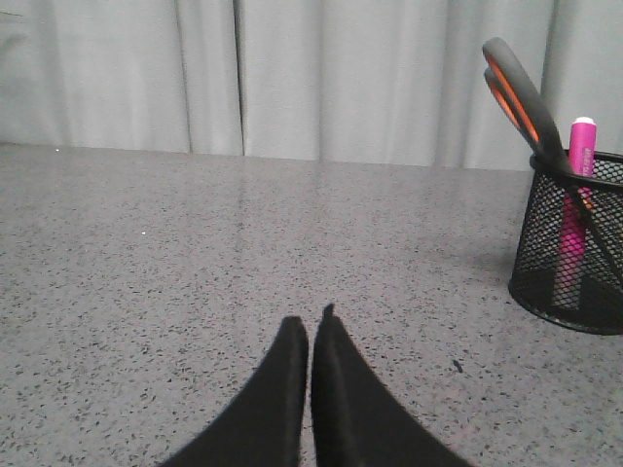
How much distance separates the camera from pixel column 400, row 358?
a) 0.268 m
b) 0.162 m
c) 0.443 m
Answer:
a
How much distance separates the camera from pixel column 251, row 35?
a) 2.361 m
b) 1.492 m
c) 0.943 m
d) 0.596 m
Answer:
d
How much distance separates the camera from pixel column 477, row 336?
a) 0.876 m
b) 0.290 m
c) 0.504 m
Answer:
b
How much distance separates the camera from pixel column 69, row 45?
a) 0.629 m
b) 0.089 m
c) 0.327 m
d) 0.170 m
Answer:
a
How much distance separates the camera from pixel column 439, row 299?
a) 0.542 m
b) 0.198 m
c) 0.895 m
d) 0.328 m
Answer:
d
How much distance separates the camera from pixel column 387, row 363?
a) 0.263 m
b) 0.555 m
c) 0.124 m
Answer:
a
Please determine how far apart pixel column 251, row 35 and pixel column 477, row 336 are.
a) 0.695 m
b) 0.302 m
c) 1.054 m
d) 0.459 m
Answer:
d
